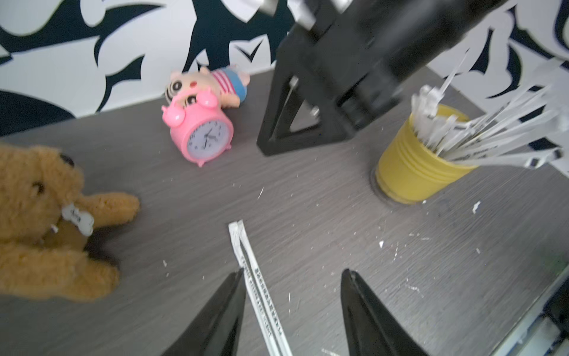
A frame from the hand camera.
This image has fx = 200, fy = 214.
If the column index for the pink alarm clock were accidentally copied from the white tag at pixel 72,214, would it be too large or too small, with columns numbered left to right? too small
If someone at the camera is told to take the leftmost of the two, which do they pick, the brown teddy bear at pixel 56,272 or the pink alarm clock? the brown teddy bear
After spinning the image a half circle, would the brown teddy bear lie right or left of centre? right
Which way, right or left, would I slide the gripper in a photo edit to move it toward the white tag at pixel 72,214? left
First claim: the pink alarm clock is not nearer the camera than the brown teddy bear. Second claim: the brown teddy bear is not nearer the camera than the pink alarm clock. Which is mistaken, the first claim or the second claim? the second claim
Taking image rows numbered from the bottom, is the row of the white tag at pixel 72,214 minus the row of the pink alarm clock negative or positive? negative
